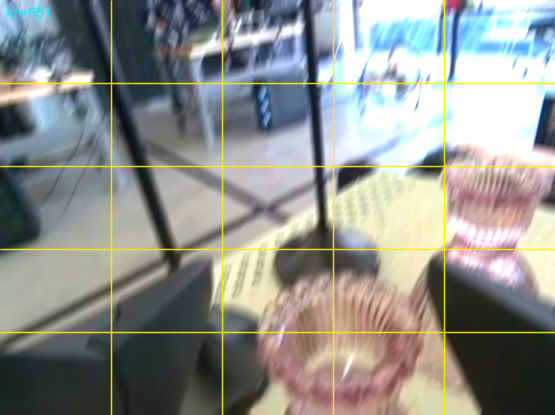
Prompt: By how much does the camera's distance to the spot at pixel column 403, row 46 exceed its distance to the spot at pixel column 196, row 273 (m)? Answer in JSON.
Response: {"result_m": 3.68}

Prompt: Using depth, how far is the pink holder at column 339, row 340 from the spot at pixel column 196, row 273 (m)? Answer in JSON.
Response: {"result_m": 0.04}

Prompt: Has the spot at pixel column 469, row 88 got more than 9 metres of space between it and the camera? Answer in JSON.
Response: {"result": false}

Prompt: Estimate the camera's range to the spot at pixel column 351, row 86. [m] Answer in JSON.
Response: {"result_m": 4.53}

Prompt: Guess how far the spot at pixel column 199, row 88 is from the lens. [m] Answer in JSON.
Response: {"result_m": 3.36}

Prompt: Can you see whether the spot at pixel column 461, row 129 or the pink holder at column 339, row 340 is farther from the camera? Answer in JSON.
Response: {"result": "spot at pixel column 461, row 129"}

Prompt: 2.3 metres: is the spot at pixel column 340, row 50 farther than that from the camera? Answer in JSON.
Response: {"result": true}

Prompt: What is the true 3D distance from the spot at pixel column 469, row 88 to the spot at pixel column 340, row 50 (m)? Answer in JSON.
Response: {"result_m": 1.78}

